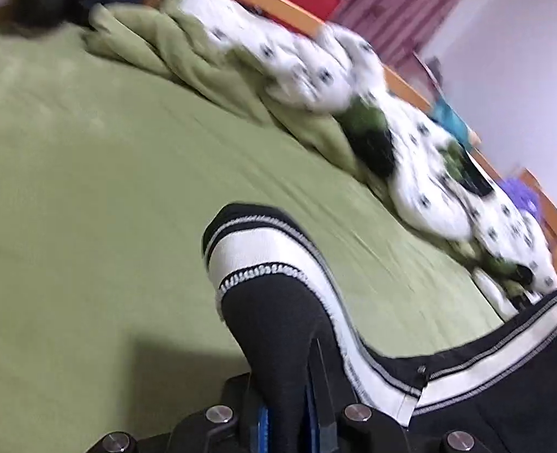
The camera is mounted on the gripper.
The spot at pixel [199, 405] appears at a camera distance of 8.8 inches.
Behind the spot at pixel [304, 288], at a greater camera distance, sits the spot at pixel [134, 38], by 17.5 inches.
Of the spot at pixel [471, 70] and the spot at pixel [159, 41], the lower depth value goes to the spot at pixel [159, 41].
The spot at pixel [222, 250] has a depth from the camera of 4.9 inches.
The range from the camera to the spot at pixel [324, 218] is 21.7 inches.
